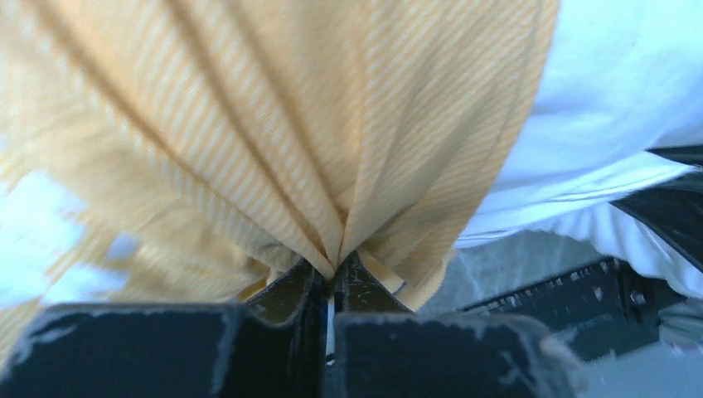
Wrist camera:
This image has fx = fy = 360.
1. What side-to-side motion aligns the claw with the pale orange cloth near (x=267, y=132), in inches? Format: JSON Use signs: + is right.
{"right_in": -0.6}
